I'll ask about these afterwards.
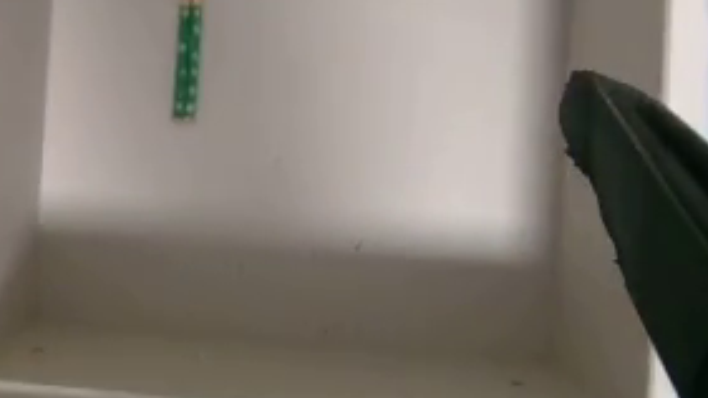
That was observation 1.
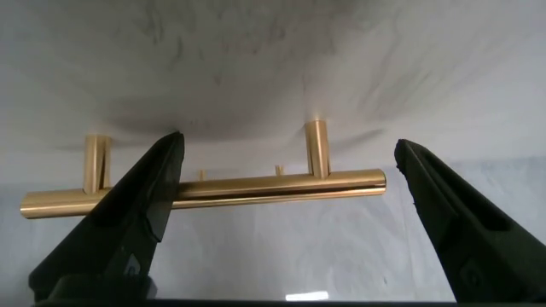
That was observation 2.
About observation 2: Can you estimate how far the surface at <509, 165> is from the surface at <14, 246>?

91.3 cm

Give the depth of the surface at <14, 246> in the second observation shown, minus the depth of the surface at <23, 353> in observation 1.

6.8 cm

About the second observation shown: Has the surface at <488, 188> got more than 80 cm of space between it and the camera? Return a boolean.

false

